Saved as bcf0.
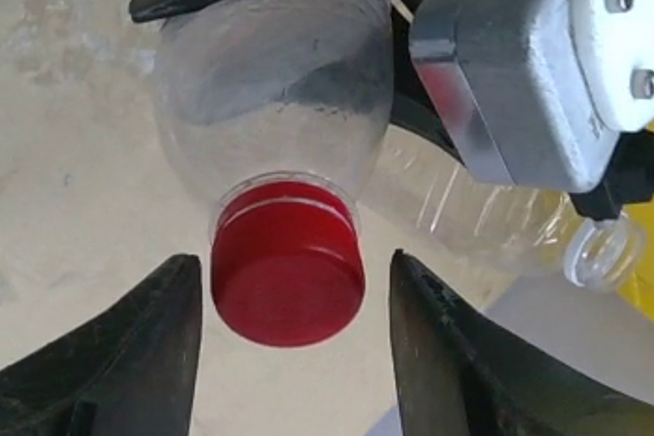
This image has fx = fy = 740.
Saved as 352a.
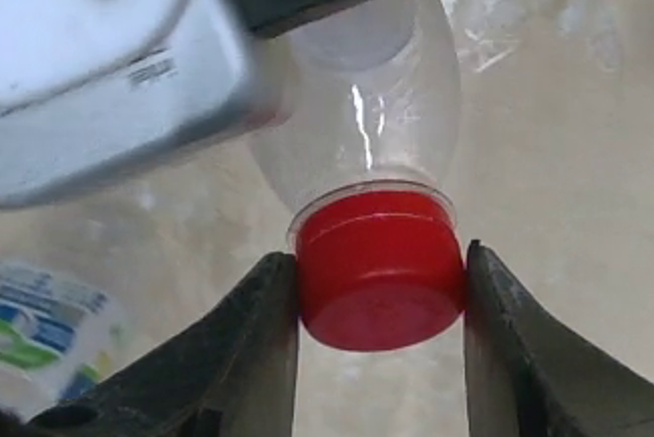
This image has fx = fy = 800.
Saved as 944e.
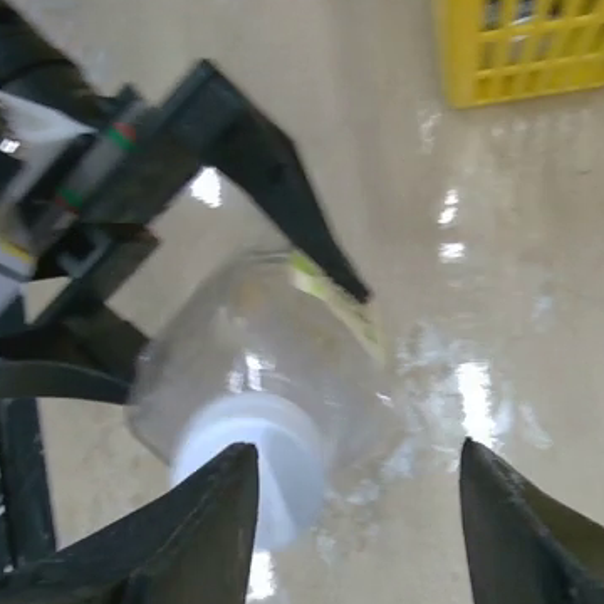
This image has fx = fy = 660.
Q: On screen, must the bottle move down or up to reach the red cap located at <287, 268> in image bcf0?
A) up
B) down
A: B
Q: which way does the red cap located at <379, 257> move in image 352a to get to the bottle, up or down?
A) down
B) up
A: B
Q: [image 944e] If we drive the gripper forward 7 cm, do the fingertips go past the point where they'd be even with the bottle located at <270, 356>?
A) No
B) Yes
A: B
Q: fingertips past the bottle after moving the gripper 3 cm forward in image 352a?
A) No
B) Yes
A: B
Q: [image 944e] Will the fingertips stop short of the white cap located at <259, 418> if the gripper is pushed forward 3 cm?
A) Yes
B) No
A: B
